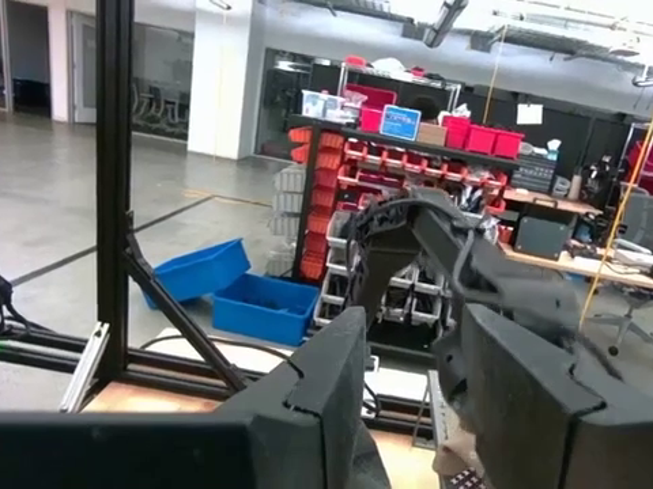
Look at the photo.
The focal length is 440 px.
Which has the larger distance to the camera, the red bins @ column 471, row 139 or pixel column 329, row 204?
pixel column 329, row 204

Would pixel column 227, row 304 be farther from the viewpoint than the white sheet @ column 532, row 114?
nope

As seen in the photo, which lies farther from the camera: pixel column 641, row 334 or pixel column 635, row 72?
pixel column 635, row 72

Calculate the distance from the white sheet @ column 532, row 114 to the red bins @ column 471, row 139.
approx. 3.28 meters

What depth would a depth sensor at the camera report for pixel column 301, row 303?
approx. 2.72 meters

